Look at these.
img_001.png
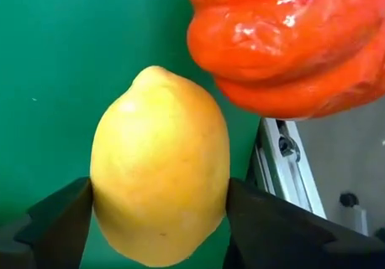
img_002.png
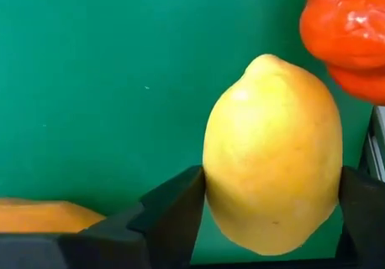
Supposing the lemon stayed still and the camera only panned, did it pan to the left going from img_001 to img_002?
Yes.
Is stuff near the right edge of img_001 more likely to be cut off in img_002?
Yes.
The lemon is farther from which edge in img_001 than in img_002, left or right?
Right.
